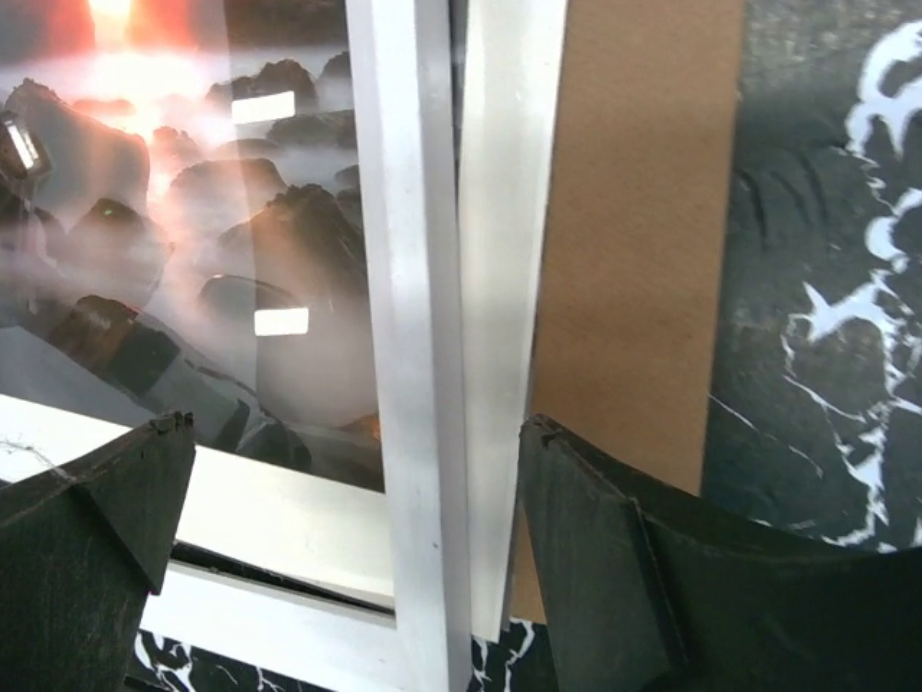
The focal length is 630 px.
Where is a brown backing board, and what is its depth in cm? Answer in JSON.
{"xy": [627, 309], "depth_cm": 17.1}
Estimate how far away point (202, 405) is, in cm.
24.5
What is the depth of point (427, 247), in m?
0.170
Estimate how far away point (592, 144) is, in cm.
16.2
